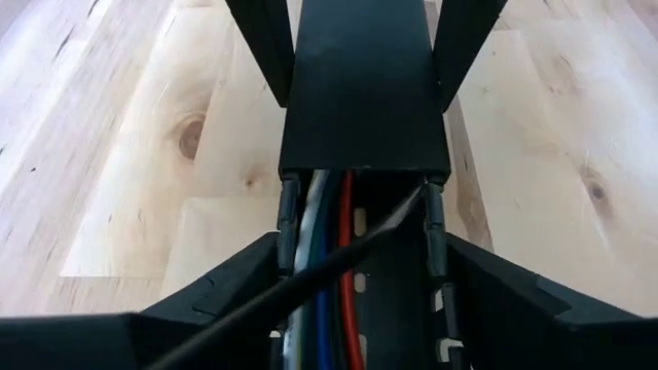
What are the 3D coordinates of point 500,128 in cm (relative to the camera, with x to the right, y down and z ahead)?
(8.2, -2.9, 16.2)

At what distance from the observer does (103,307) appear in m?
0.13

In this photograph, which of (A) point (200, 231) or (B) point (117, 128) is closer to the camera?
(A) point (200, 231)

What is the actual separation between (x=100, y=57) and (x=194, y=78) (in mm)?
65

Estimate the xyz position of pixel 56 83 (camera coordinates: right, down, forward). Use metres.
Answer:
(-0.157, -0.060, 0.188)

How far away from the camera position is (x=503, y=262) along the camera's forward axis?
3.17 inches

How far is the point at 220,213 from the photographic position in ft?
0.47

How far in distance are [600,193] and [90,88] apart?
262 millimetres

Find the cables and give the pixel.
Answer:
(346, 221)

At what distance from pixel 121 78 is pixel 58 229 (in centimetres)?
9.2

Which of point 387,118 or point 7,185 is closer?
point 387,118

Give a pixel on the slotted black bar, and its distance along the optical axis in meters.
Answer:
(396, 298), 0.115 meters

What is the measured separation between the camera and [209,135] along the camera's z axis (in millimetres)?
166

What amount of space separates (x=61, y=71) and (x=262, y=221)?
0.16 metres

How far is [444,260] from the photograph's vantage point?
0.09 metres

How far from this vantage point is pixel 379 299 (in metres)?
0.12

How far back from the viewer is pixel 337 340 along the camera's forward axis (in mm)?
100

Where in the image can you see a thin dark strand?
(307, 283)

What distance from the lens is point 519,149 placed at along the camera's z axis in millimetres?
156
